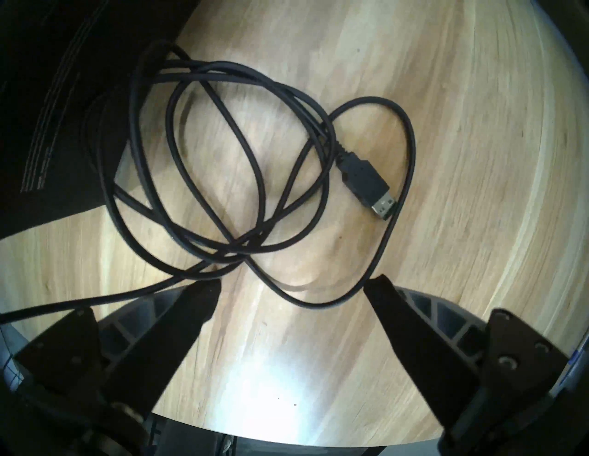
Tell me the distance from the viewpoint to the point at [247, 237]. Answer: 10.4 centimetres
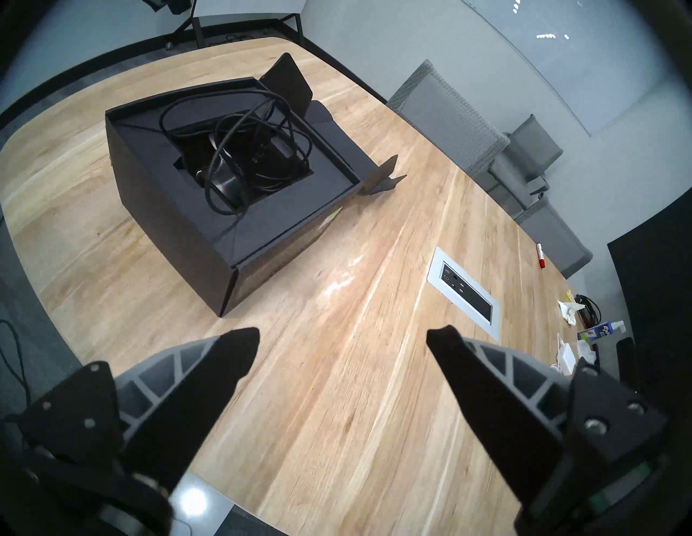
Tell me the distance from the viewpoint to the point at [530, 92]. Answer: 185.4 centimetres
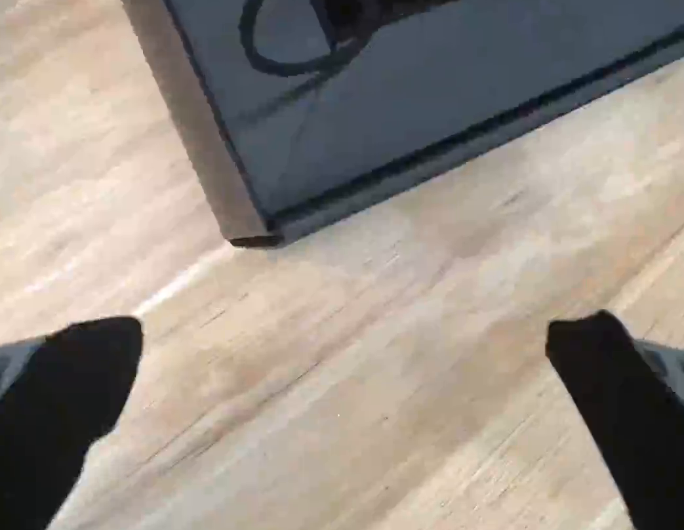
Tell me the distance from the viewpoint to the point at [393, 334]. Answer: 35.5 centimetres
